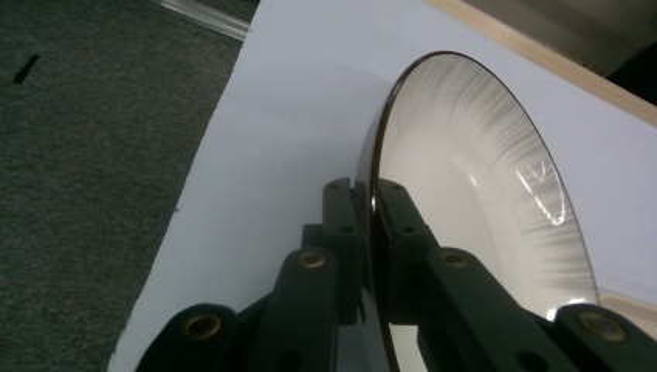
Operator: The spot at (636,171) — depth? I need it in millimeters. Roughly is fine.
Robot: 320mm
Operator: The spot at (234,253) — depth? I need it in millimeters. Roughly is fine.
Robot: 146mm
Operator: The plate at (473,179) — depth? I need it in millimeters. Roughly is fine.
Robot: 193mm
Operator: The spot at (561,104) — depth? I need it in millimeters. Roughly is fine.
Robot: 322mm
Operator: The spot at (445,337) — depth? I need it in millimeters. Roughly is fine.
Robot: 61mm
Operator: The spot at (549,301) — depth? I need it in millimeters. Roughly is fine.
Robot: 181mm
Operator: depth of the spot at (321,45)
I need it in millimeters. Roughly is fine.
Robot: 226mm
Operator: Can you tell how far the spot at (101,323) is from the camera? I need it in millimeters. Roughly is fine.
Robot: 638mm
